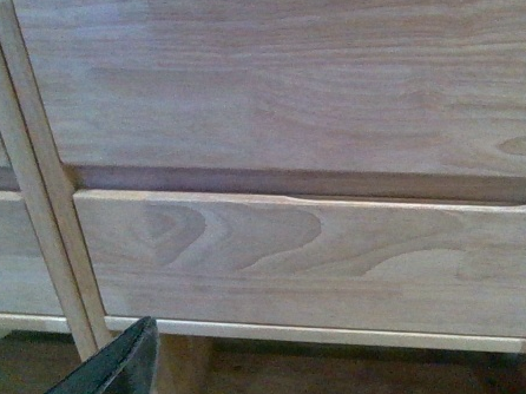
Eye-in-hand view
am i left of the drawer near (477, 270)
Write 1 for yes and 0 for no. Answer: 1
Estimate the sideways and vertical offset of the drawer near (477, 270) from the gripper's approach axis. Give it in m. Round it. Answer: Right: 0.14 meters, down: 0.17 meters.
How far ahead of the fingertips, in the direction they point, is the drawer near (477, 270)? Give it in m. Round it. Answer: About 0.26 meters.
